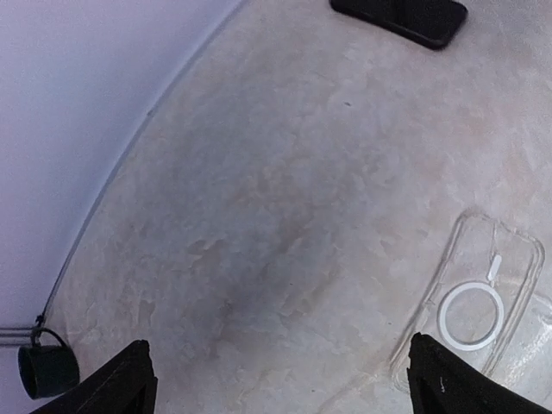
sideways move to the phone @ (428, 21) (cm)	right by 15.6
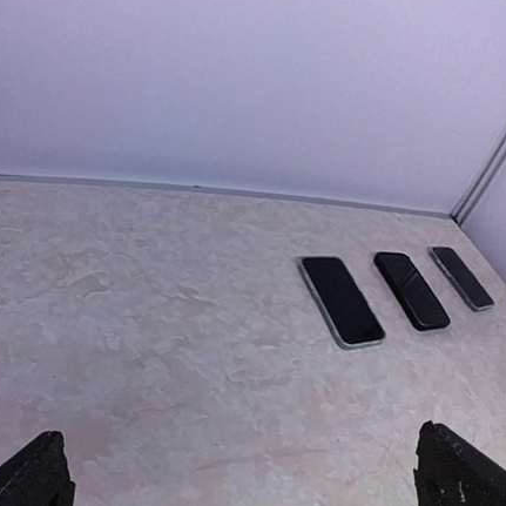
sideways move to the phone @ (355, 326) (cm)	right by 14.7
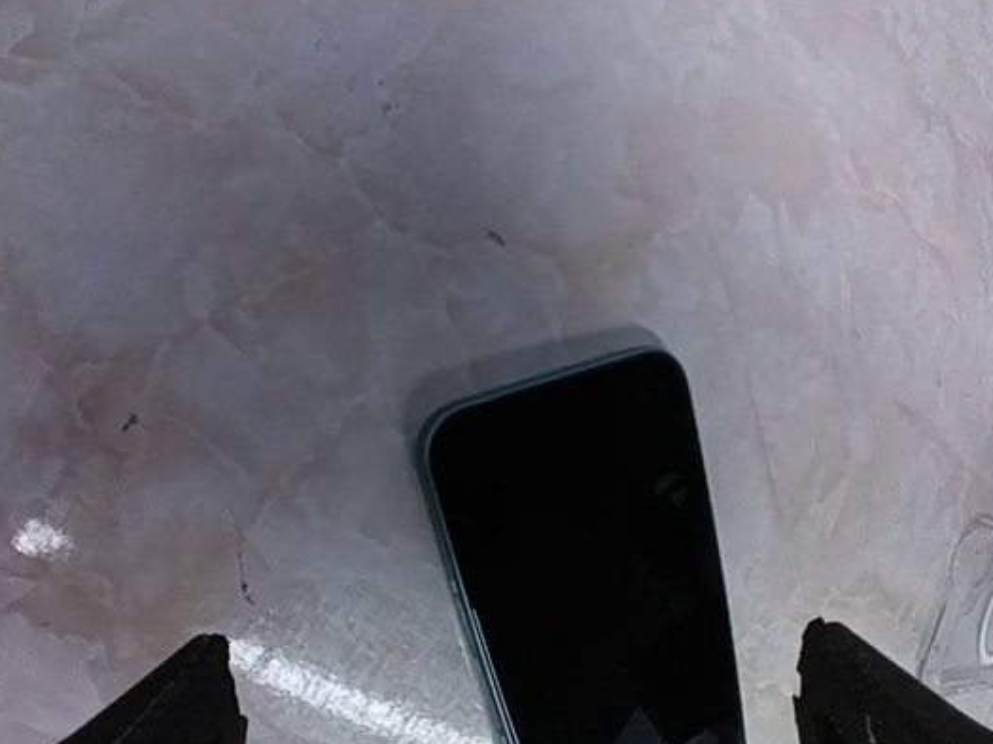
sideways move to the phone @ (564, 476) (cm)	right by 1.2
